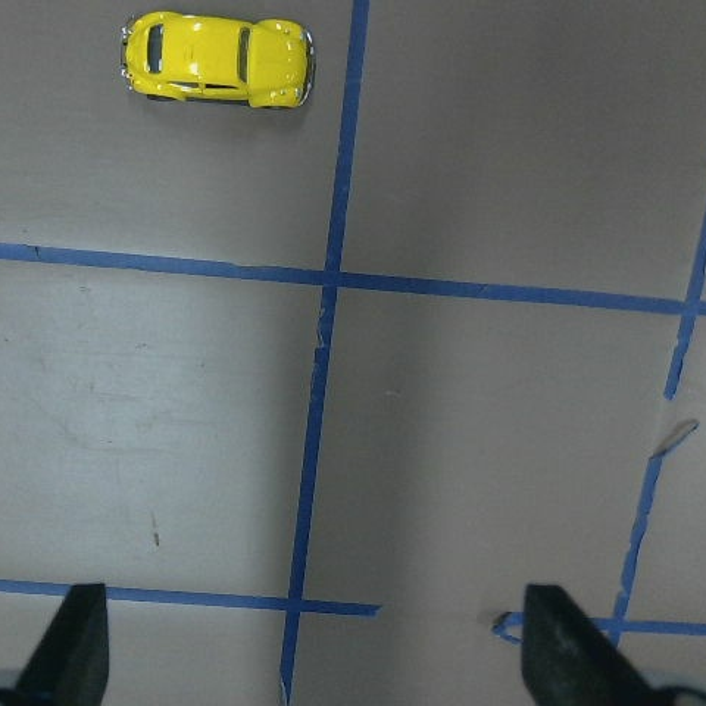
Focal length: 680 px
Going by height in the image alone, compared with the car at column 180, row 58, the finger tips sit lower.
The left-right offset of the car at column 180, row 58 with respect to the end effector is 58 millimetres left.
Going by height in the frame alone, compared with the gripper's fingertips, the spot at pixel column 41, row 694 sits lower.
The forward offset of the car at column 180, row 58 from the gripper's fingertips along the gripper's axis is 247 millimetres.
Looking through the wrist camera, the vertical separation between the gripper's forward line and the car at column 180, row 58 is 198 millimetres up.
